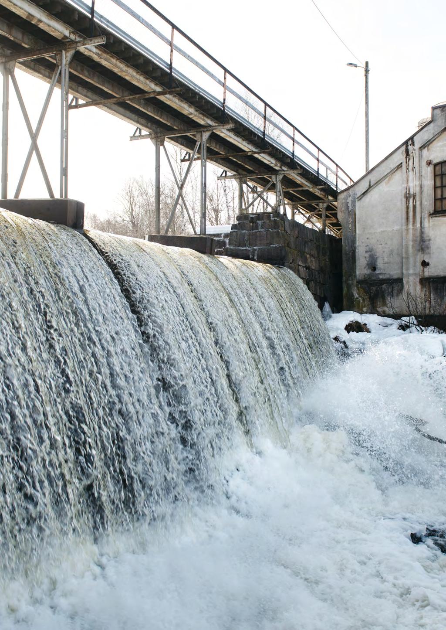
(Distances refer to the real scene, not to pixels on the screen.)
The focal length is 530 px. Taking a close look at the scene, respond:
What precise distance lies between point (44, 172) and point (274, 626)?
718 centimetres

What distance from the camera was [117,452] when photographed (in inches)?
143

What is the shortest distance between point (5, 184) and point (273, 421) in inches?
211

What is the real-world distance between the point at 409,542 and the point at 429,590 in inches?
24.5

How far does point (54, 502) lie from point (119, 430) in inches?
28.9

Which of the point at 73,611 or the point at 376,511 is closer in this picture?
the point at 73,611

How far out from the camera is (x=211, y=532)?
148 inches

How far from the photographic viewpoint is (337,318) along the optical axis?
1131cm

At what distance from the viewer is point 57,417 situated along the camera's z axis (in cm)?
331

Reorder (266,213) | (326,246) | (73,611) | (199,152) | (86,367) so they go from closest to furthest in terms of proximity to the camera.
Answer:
(73,611) → (86,367) → (266,213) → (326,246) → (199,152)

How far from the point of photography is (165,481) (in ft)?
12.8

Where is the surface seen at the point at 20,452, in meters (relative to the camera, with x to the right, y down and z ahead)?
(-1.15, 0.78, 3.00)

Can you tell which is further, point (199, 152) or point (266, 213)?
point (199, 152)

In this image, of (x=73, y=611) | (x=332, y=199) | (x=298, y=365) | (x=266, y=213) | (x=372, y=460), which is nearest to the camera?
(x=73, y=611)

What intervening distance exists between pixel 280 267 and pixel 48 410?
6649 millimetres

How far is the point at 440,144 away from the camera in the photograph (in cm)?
1098

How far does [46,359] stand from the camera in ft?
11.2

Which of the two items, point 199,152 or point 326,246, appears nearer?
point 326,246

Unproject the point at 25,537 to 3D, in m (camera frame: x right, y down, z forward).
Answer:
(-1.07, 1.21, 2.87)

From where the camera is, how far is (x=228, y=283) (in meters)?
6.68

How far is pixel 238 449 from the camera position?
16.1 feet

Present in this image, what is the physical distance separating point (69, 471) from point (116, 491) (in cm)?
42

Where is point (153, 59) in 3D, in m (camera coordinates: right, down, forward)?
(-1.16, -4.23, 8.77)
